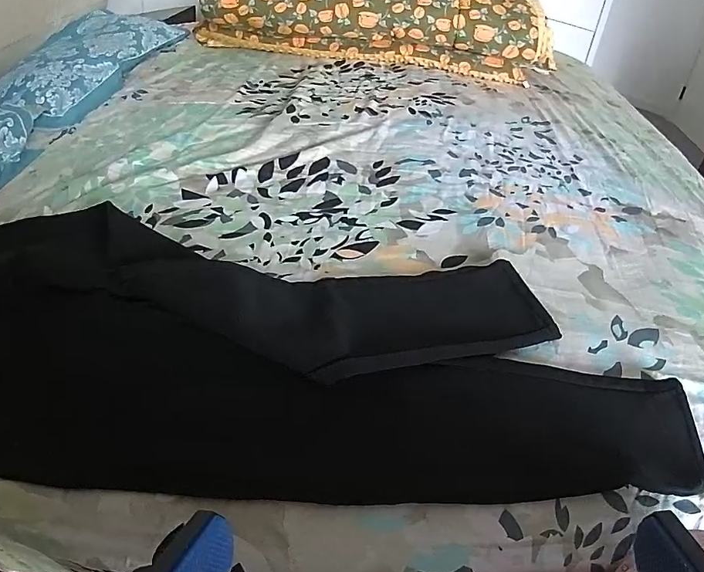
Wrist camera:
* **the point at [604, 77] depth (from camera):** 100.4 inches.
* **line length the point at [183, 116] to the point at [468, 399]:** 32.0 inches.
* **nearer of the point at [168, 441] and the point at [183, 116]:** The point at [168, 441].
* **the point at [75, 111] vs the point at [468, 399] depth delta:** 22.6 inches.
* **Euclidean the point at [74, 460]–the point at [30, 286]:** 10.3 inches.
* **measured depth of the point at [30, 286]:** 18.8 inches.
* **the point at [74, 460] distance from lens:** 12.8 inches.
